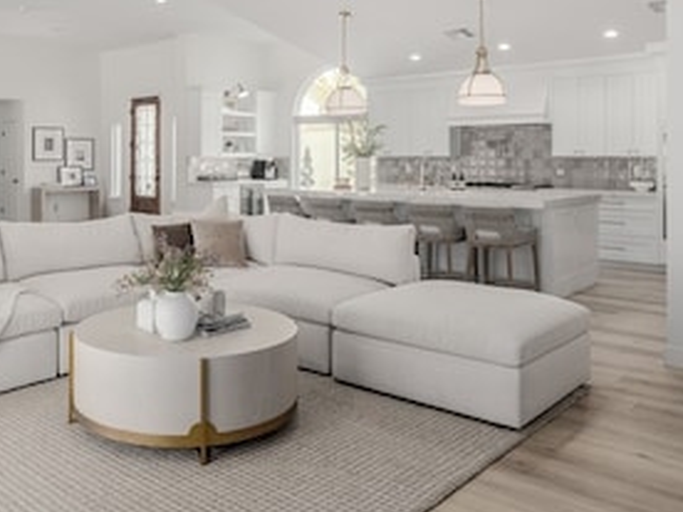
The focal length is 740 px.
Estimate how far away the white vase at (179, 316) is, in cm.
338.5
